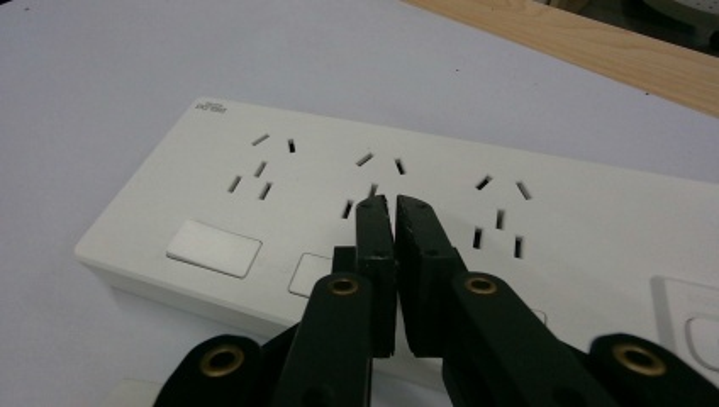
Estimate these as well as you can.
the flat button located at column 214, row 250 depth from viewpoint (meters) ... 0.120
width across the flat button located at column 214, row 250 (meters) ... 0.014
